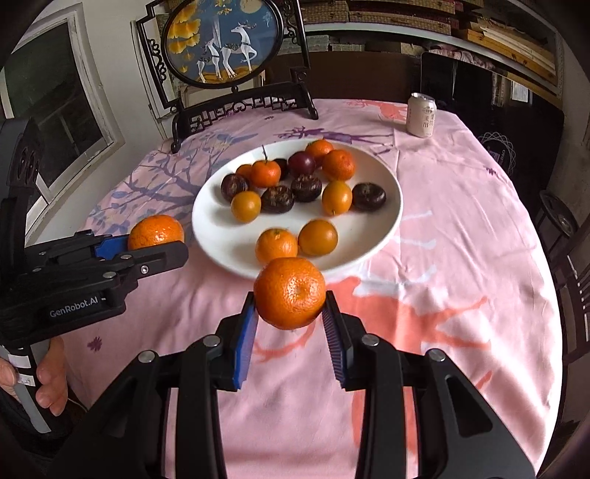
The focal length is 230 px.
Operator: To widen the gap between the drink can @ (420,105) and the tangerine @ (290,288) by moving only the drink can @ (420,105), should it be shoved right or left in the image?
Robot: right
Operator: To move the view from the drink can @ (420,105) over to the smooth orange @ (275,243), should the frame pan left or right?
Robot: left
